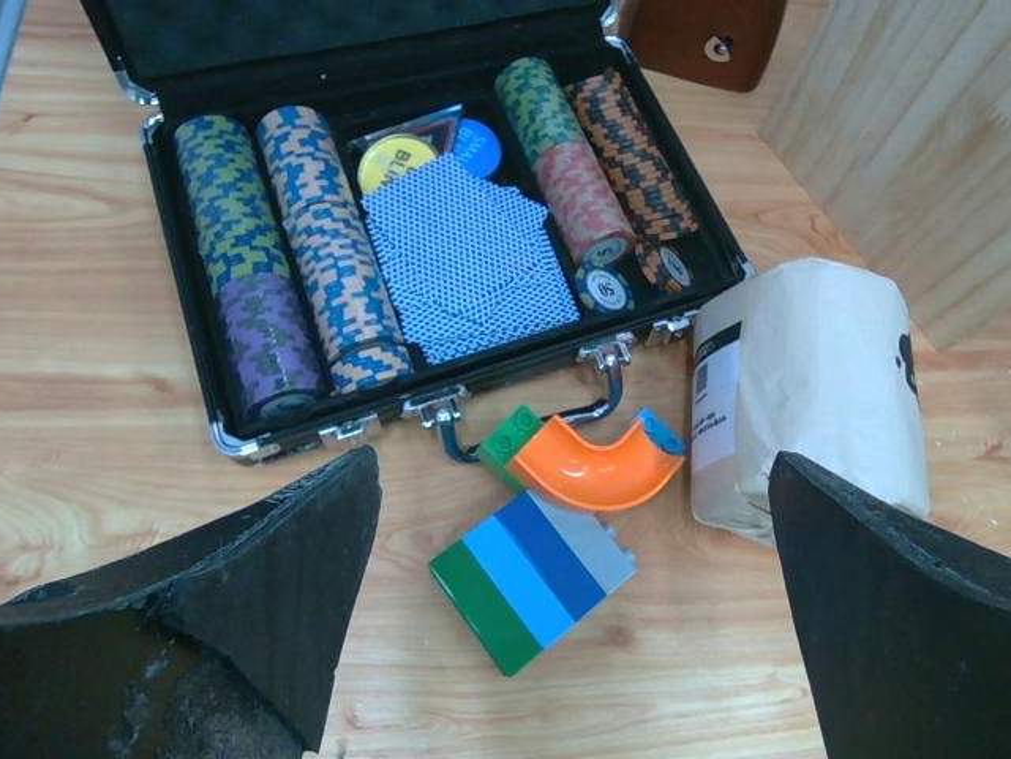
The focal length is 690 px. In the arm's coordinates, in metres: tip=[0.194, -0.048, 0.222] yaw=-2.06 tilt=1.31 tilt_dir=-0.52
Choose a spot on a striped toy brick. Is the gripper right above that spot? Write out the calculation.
Striped toy brick: at (531, 577)
Where the gripper would land: (521, 584)
Offset right in the image ≈ 0.005 m
Offset up in the image ≈ 0.004 m
Image right, in the arm's axes = (cos(yaw), sin(yaw)) = (cos(-2.06), sin(-2.06)) = (-0.470, -0.883)
Image up, in the arm's axes = (-sin(yaw), cos(yaw)) = (0.883, -0.470)
Move = offset right × image right + offset up × image up = 0.005 × (-0.470, -0.883) + 0.004 × (0.883, -0.470) = (0.001, -0.006) m
Target = tip + move = (0.194, -0.048) + (0.001, -0.006) = (0.195, -0.054) m
Length of the move = √(0.001² + (-0.006)²) = 0.006 m
Lined up (within 0.02 m)? 0.006 < 0.02, so yes
